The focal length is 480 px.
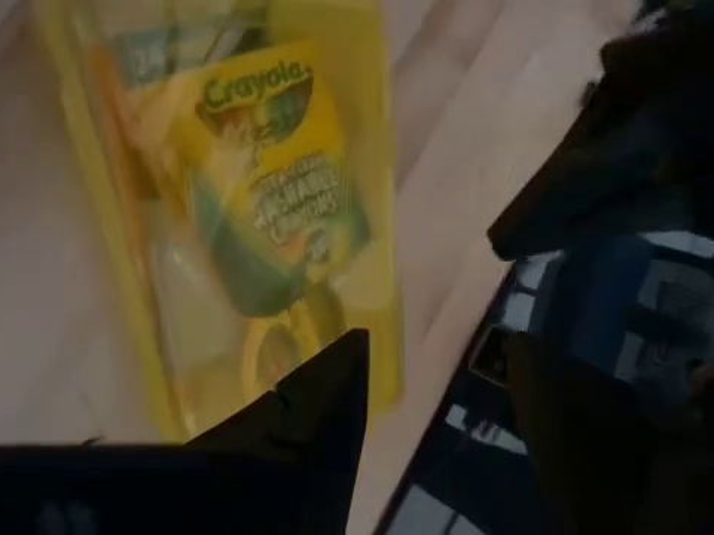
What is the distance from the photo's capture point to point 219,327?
0.243m

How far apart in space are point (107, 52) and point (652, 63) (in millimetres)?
186

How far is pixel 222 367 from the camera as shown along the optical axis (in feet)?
0.821

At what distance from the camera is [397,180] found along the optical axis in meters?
0.294

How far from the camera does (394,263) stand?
30.6 cm

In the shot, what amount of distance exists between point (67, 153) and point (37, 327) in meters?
0.068

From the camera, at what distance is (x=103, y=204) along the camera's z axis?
0.198m

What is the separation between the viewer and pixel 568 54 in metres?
0.373

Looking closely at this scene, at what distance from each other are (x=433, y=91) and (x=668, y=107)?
0.180 meters

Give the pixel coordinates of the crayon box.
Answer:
[271,173]

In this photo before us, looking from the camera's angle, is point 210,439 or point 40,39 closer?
point 210,439

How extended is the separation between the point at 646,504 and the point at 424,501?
40.0cm

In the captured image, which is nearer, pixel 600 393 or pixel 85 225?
pixel 600 393

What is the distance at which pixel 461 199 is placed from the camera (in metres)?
0.337

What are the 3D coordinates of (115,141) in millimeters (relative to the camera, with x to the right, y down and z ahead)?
(-92, -48, 192)

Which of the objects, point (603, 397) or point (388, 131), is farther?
point (388, 131)

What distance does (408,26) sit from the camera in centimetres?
26.8

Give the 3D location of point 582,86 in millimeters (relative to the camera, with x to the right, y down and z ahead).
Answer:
(192, -155, 396)
